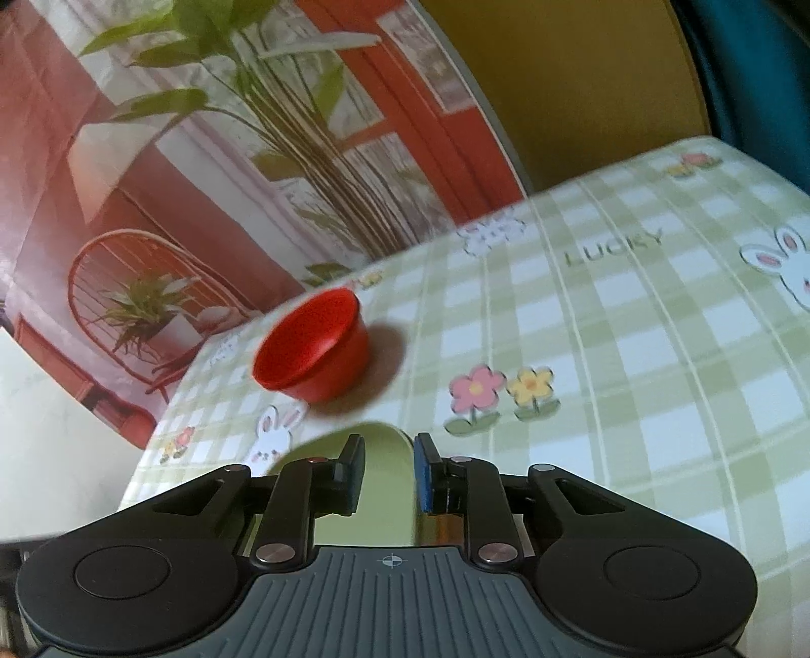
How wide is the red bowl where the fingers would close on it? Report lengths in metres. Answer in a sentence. To grasp the red bowl, the gripper must open about 0.098m.
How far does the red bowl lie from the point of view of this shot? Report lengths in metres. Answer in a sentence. Along the camera's viewing axis, the red bowl is 0.382m out.
